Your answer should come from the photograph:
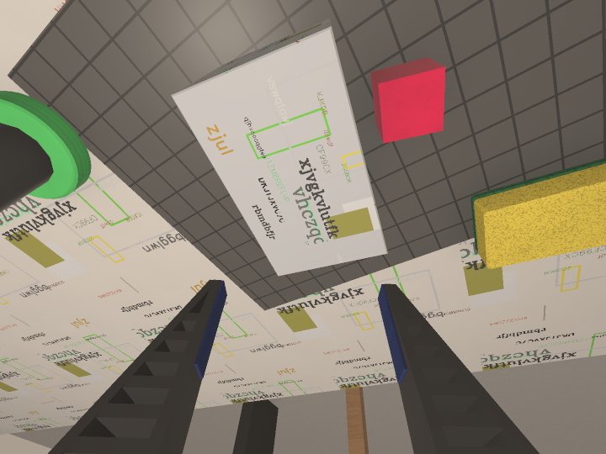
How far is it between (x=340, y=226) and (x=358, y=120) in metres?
0.10

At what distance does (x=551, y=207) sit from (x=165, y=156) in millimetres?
322

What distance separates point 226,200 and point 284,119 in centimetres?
15.6

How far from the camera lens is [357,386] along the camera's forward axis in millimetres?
501

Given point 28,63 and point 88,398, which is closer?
point 28,63

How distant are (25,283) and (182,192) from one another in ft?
0.97

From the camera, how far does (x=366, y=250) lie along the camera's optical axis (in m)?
0.18

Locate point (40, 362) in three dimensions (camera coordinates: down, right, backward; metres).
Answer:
(0.249, -0.481, -0.524)

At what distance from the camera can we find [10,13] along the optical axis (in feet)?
0.64

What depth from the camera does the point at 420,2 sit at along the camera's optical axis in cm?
17.7

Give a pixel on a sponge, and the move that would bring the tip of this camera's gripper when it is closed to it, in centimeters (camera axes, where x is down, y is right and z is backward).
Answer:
[541, 216], offset (-3.5, 19.3, -11.0)

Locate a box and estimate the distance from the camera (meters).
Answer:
(289, 150), 0.146 meters

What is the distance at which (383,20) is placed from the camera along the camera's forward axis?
18.3cm

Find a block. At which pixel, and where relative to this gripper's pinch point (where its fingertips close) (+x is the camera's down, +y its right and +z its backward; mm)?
(409,99), offset (-105, 66, -55)

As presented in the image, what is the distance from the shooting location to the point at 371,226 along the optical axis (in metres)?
0.17

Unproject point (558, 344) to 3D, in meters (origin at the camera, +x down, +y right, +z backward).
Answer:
(0.159, 0.346, -0.387)

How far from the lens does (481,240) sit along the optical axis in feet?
0.87

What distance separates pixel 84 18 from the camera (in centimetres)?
19.3

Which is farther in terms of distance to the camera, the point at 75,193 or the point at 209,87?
the point at 75,193
